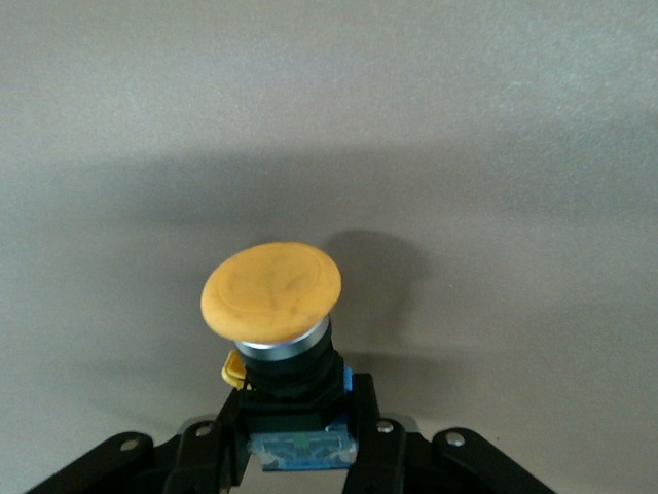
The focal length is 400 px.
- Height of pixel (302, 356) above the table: 5 centimetres.
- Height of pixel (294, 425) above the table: 5 centimetres.
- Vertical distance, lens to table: 15 centimetres.
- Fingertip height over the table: 2 centimetres.
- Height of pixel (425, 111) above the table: 0 centimetres.
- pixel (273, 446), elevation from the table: 5 centimetres.
